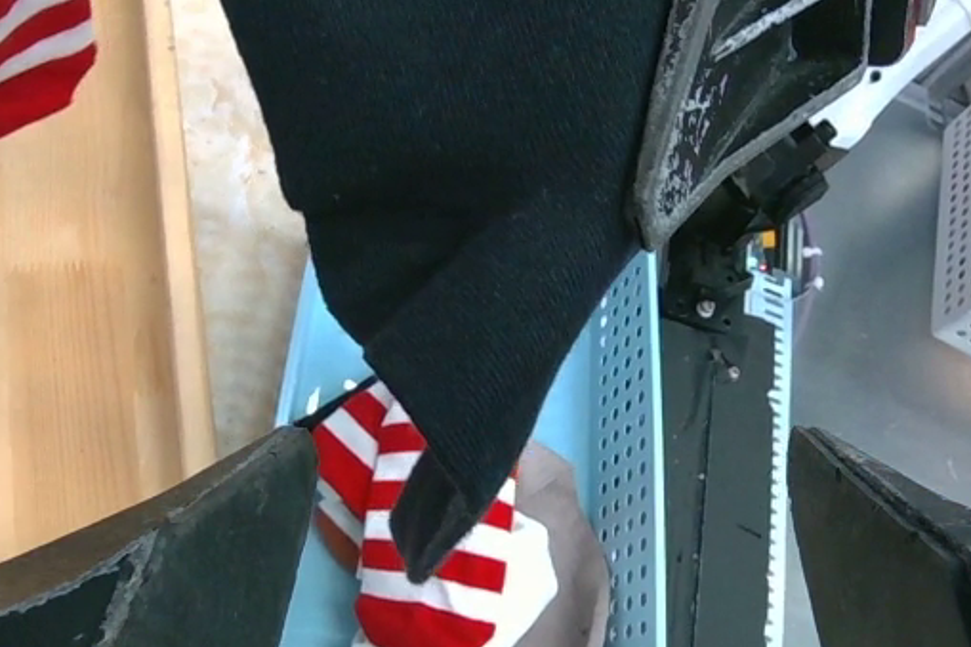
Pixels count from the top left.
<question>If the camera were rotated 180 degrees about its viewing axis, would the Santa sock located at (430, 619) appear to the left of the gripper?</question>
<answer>No</answer>
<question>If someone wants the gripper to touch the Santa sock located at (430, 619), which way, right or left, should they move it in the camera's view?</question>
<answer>Left</answer>
